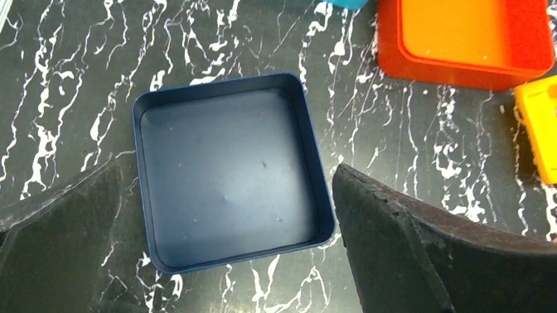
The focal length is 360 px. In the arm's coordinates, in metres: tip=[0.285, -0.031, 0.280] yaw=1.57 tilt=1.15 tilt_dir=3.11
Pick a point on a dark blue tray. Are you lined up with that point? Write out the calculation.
Dark blue tray: at (234, 195)
Going straight down, the gripper lands at: (209, 202)
Offset right in the image ≈ 0.029 m
Offset up in the image ≈ 0.007 m
Image right, in the arm's axes = (cos(yaw), sin(yaw)) = (cos(1.57), sin(1.57)) = (0.001, 1.000)
Image up, in the arm's axes = (-sin(yaw), cos(yaw)) = (-1.000, 0.001)
Move = offset right · image right + offset up · image up = 0.029 · (0.001, 1.000) + 0.007 · (-1.000, 0.001) = (-0.007, 0.029) m
Target = tip + move = (0.285, -0.031) + (-0.007, 0.029) = (0.278, -0.002) m
Distance to move = √((-0.007)² + 0.029²) = 0.030 m
Lined up (within 0.02 m)? 0.030 ≥ 0.02, so no
